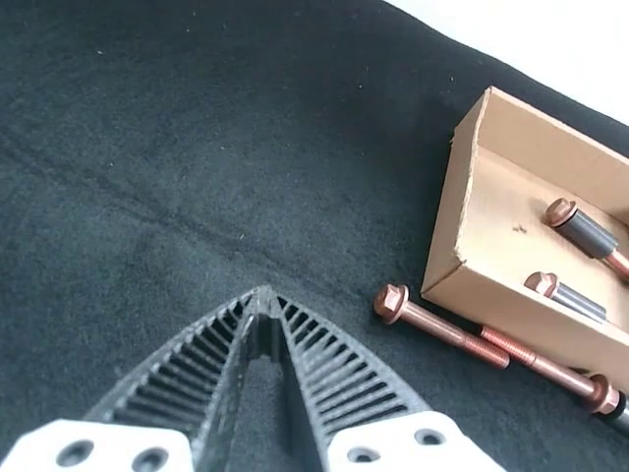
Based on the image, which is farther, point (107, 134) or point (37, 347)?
point (107, 134)

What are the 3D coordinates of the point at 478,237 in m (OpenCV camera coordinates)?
(0.104, 0.004, 0.268)

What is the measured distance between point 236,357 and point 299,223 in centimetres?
13.3

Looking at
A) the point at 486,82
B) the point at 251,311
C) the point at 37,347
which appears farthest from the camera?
the point at 486,82

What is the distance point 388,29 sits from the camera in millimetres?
359

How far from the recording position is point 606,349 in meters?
0.204

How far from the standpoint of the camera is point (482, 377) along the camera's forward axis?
21.7 cm

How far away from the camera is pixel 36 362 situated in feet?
0.527

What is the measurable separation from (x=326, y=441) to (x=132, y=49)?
25.3 centimetres

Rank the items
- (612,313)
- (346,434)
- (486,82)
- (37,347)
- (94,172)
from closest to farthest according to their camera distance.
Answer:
1. (346,434)
2. (37,347)
3. (94,172)
4. (612,313)
5. (486,82)

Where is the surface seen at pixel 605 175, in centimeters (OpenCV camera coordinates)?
(20.7, -3.8, 30.8)

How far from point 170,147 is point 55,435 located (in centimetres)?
17.9

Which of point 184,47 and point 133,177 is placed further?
point 184,47

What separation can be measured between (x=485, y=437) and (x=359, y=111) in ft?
0.657

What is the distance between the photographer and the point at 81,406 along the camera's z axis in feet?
0.516

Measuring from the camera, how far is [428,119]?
316 millimetres

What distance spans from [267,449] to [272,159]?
146 millimetres

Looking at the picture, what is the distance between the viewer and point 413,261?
24.1 centimetres

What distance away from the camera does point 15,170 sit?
0.199 m

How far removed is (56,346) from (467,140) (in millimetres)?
241

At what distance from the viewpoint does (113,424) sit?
0.256 ft

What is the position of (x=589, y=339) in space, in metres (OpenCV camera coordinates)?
(0.129, 0.049, 0.202)

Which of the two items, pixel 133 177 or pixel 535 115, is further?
pixel 535 115
